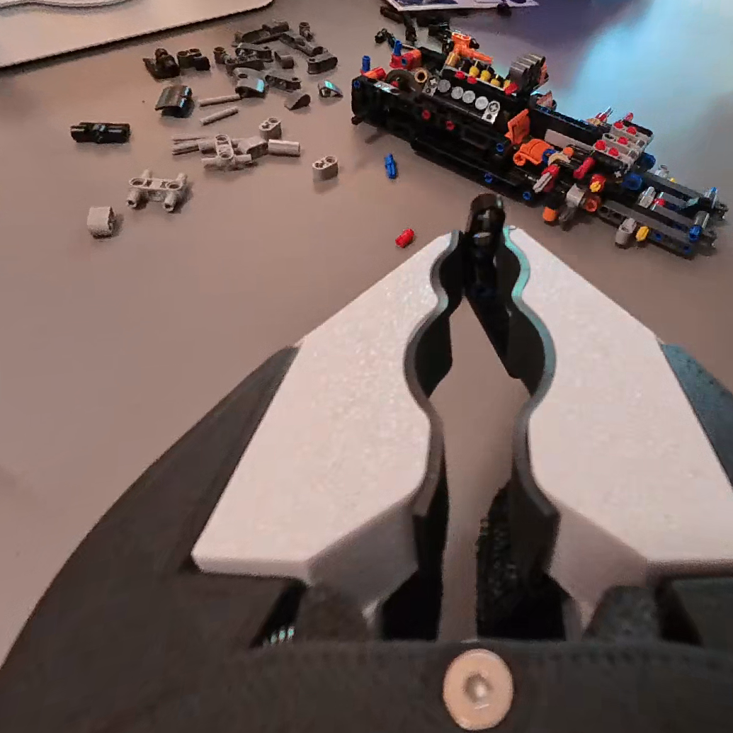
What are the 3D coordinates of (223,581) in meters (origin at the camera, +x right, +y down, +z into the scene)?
(-0.014, 0.022, 0.070)

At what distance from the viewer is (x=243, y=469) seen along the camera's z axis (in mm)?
81

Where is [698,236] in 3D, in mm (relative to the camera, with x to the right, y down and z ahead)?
(172, -67, 261)

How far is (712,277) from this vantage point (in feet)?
0.87

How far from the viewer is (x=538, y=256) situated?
112 millimetres

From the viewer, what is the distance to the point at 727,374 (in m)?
0.23

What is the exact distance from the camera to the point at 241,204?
0.29 meters

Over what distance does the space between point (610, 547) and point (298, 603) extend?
35 mm

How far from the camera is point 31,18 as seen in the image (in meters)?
0.39

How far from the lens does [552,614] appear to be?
18.0 cm

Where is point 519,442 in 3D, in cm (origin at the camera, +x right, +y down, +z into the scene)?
(2.2, 1.0, 7.7)

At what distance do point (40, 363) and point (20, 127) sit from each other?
0.532ft

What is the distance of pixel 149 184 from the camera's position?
0.958 feet

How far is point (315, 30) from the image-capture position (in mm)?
413
